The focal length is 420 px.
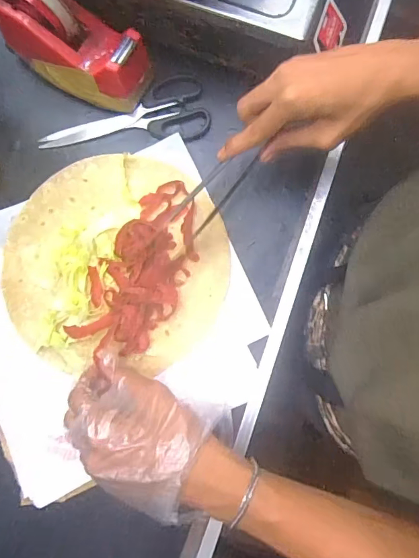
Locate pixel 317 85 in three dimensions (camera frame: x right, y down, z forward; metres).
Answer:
(0.090, -0.160, 0.326)

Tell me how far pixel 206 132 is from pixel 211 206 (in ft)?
0.308

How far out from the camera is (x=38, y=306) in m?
0.484

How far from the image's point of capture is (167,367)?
1.559 feet

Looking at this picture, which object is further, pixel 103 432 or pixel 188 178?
pixel 188 178

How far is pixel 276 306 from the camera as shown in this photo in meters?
0.480

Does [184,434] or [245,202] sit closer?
[184,434]

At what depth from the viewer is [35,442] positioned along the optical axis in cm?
49.2

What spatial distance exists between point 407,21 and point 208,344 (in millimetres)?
1150

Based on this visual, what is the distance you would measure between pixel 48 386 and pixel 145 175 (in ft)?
0.837

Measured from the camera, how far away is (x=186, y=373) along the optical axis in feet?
1.553

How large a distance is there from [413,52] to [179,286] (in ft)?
1.058

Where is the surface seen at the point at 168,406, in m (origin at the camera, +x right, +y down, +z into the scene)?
(-0.035, 0.109, 0.393)

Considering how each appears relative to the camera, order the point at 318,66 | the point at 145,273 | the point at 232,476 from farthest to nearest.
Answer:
the point at 145,273 → the point at 232,476 → the point at 318,66

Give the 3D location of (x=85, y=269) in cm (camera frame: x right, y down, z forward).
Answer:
(-13.3, -1.3, 46.7)

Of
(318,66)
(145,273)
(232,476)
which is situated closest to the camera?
(318,66)

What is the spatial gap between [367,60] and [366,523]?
37.7cm

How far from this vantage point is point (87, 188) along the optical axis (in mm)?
487

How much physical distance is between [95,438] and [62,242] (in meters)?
0.214

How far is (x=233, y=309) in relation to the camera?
481mm

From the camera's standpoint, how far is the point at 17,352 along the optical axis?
1.612 ft

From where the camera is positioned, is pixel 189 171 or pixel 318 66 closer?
pixel 318 66

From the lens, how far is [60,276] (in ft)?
1.585
